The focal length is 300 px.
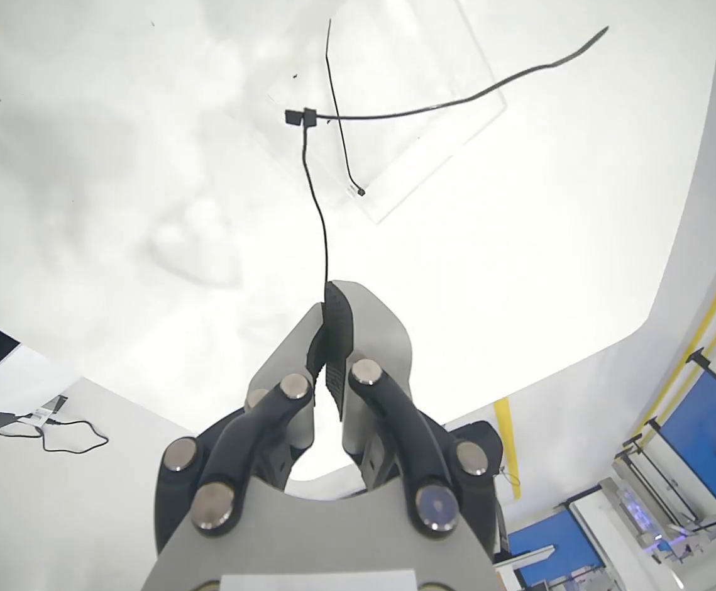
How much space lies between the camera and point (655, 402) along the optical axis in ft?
9.85

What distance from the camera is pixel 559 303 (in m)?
0.36

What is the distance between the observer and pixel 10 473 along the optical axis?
133.0 cm

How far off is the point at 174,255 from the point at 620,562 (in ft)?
17.95

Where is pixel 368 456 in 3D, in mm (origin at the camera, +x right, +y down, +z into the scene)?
(2, 43, 82)

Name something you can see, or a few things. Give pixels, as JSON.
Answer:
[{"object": "black zip tie", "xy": [300, 116]}, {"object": "thinner black strand", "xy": [343, 144]}, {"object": "clear rectangular sheet", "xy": [410, 156]}]

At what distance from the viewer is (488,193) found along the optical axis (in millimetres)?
242

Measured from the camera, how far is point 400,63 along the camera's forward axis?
169 mm

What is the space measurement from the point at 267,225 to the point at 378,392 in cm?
16.8

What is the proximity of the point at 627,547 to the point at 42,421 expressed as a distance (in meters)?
5.64

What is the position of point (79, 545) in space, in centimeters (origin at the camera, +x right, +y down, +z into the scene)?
(-190.9, 173.4, 187.4)

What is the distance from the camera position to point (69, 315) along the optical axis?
210 millimetres

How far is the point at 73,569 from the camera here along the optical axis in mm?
2051

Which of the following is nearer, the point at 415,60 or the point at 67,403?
the point at 415,60

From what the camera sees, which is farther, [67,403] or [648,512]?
[648,512]

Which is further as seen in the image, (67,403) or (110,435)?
(110,435)

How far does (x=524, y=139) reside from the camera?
0.22 m

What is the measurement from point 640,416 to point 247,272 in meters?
4.36
